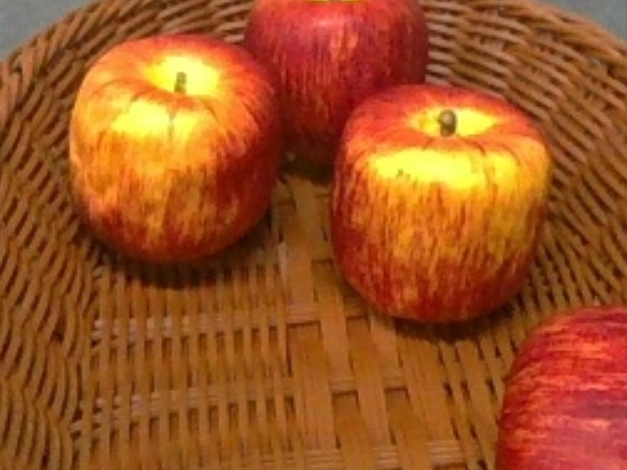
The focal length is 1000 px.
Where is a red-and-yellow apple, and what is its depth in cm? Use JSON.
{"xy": [175, 125], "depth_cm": 29.2}
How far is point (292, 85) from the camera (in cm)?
34.2
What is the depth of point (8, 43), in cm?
49.6
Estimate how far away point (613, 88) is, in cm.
35.5
